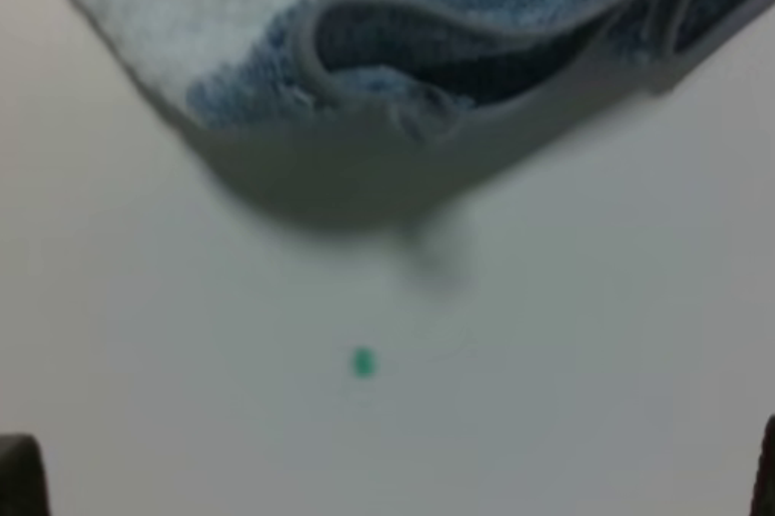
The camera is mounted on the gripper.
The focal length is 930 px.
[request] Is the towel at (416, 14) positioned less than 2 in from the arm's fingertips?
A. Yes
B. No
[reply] B
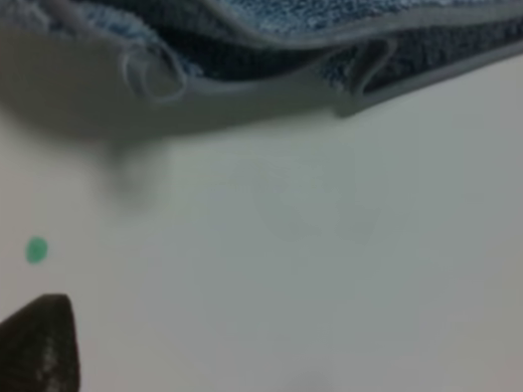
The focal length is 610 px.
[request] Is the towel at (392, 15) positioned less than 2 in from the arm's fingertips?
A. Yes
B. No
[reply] B
